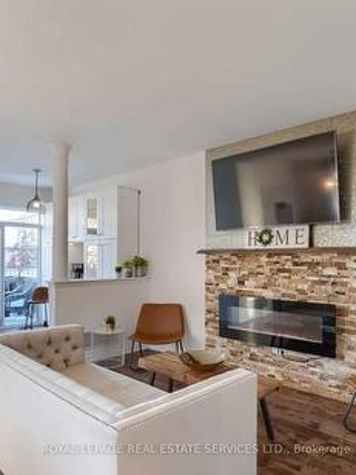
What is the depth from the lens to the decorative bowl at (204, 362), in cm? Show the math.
Edge pixels: (180, 360), (224, 360)
Actual size across the view ≈ 33.5 cm
Size in the image = 224 - 180 = 44 px
Focal length ≈ 370 px
Depth = focal length × actual size / size in the image = 370 × 33.5 / 44 = 281.7 cm
